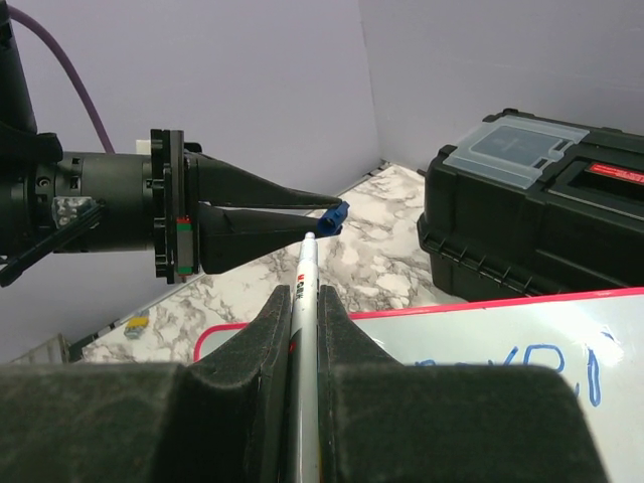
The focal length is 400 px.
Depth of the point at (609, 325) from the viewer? 0.313 m.
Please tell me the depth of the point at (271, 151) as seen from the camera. 0.757 m.
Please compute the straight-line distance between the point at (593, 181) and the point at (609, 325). 0.161 m.
